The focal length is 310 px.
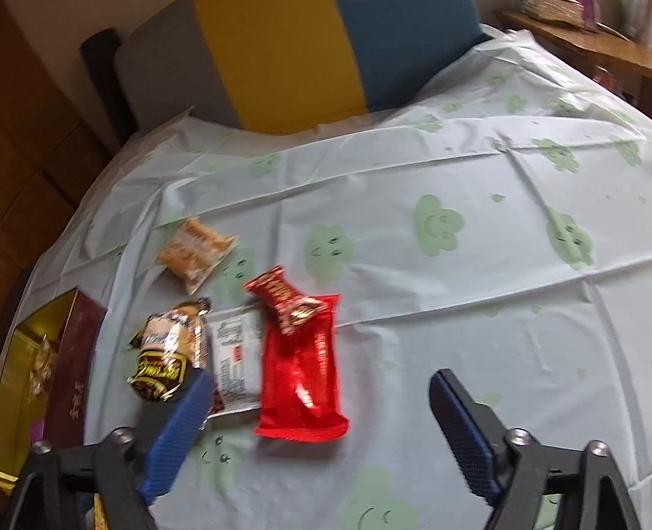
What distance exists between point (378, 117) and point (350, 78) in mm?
142

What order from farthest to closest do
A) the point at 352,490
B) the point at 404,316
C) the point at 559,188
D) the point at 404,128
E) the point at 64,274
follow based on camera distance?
the point at 64,274 > the point at 404,128 > the point at 559,188 > the point at 404,316 > the point at 352,490

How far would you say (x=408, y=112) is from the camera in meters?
0.612

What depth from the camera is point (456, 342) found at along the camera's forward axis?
195 millimetres

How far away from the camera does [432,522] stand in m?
0.127

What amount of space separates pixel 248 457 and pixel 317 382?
7.5 centimetres

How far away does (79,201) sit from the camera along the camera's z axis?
3.461 ft

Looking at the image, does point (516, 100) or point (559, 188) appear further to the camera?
point (516, 100)

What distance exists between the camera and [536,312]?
0.186m

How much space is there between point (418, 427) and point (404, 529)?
6.7cm

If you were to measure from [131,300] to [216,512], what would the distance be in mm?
257

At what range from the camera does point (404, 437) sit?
167 mm

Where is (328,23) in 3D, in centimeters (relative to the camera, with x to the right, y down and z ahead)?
(1.0, -63.4, 63.9)

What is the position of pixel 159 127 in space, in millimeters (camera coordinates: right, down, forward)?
(-506, -431, 798)

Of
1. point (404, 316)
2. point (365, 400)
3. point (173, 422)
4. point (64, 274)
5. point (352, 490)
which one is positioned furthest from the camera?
point (64, 274)

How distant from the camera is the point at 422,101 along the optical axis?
65.3 centimetres

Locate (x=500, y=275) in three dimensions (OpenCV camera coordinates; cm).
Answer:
(13.4, 0.6, 21.2)

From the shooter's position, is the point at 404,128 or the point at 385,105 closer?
the point at 404,128

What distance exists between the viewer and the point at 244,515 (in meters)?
0.155

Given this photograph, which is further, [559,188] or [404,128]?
[404,128]

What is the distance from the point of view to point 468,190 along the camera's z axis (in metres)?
0.269

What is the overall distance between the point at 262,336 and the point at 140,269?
218mm

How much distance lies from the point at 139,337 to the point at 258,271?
12.6cm
